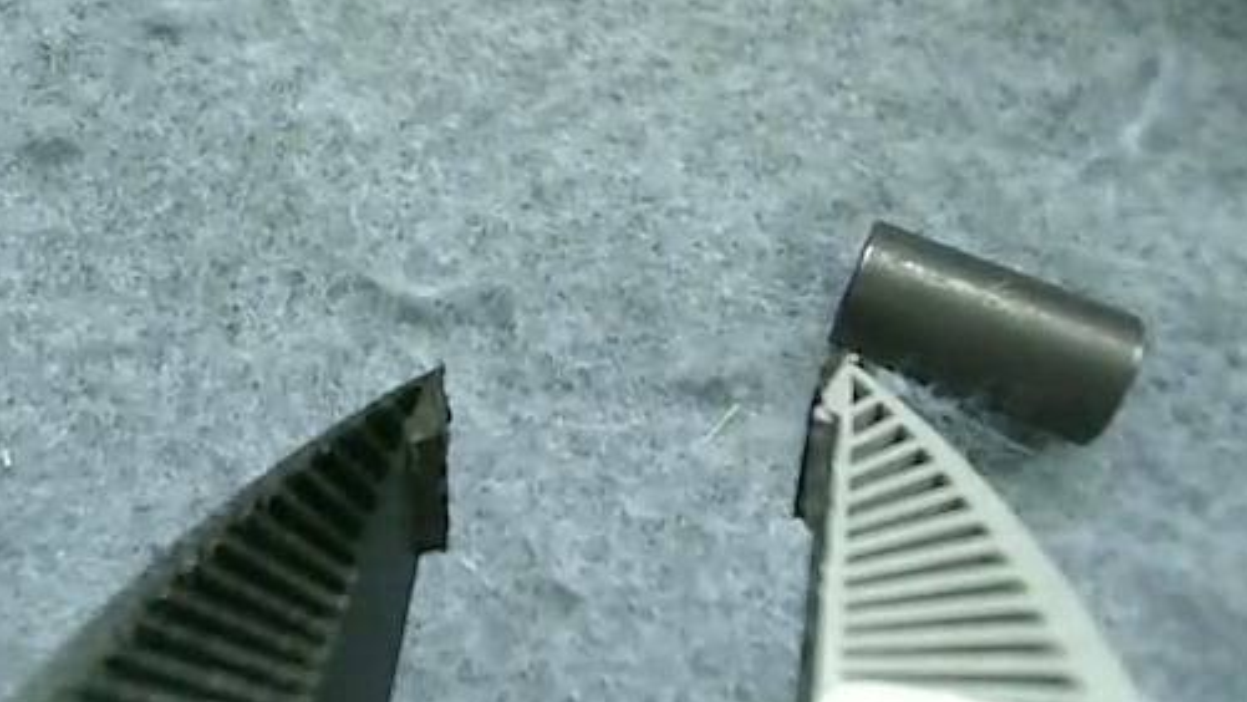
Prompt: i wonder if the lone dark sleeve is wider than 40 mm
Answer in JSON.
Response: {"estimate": false}

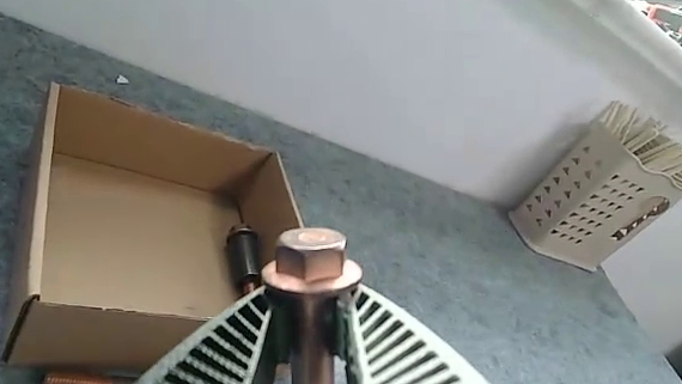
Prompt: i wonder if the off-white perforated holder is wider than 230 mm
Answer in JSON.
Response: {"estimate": false}

